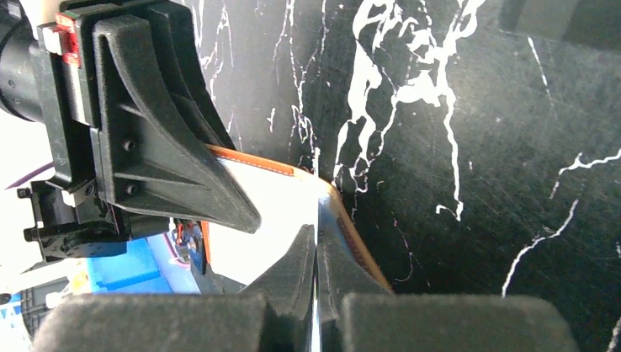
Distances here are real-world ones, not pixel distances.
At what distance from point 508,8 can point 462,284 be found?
0.09 meters

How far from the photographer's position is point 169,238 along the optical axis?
56.3 centimetres

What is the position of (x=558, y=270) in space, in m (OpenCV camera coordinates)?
(0.070, 0.027, 0.100)

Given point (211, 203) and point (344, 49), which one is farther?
point (211, 203)

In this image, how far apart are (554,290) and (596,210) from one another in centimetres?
2.7

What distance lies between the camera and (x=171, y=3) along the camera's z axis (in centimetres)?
18.2

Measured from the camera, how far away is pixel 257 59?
0.23 metres

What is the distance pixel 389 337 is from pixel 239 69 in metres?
0.24

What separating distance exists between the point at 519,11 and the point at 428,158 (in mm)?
53

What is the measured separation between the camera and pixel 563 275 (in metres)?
0.10

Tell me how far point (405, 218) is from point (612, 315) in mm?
71

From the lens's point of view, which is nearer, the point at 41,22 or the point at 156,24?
the point at 41,22

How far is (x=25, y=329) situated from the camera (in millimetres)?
2382

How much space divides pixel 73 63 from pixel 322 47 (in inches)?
4.19

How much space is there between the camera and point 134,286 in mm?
638

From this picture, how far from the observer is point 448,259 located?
0.13 metres

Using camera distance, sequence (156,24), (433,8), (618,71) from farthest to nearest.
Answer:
(156,24)
(433,8)
(618,71)

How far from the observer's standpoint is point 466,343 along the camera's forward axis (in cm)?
3.0

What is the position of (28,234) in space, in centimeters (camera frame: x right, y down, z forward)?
(-26.8, 5.6, 34.9)

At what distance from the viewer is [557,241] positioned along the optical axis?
99 mm

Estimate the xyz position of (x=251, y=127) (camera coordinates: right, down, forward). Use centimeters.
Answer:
(-4.0, -3.3, 25.3)

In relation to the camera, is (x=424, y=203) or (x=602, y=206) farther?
(x=424, y=203)

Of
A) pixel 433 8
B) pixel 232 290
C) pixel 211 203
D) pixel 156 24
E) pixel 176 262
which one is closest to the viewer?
pixel 433 8
